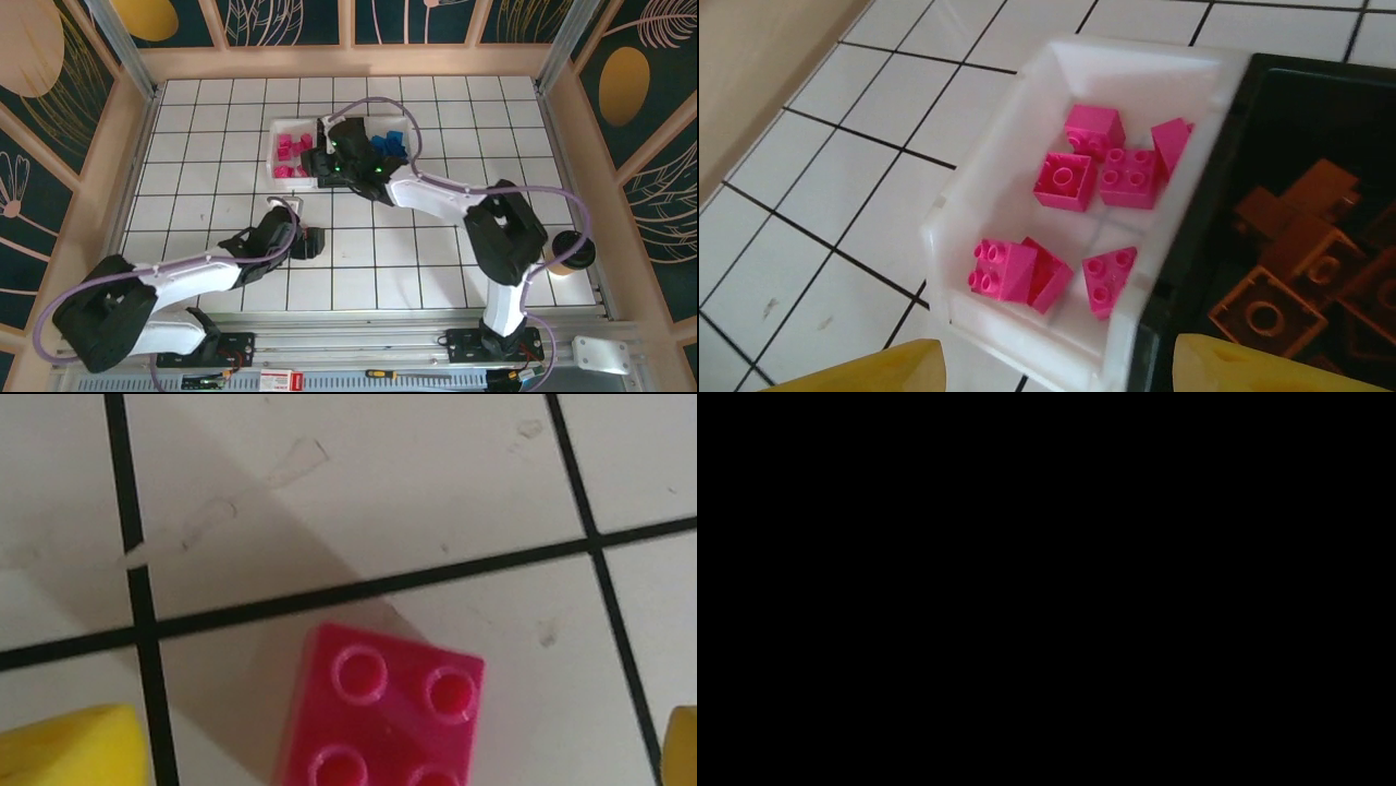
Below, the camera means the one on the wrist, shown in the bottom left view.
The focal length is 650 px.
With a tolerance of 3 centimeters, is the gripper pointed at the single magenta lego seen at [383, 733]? Yes
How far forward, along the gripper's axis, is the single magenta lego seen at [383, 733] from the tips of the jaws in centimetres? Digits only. 1.1
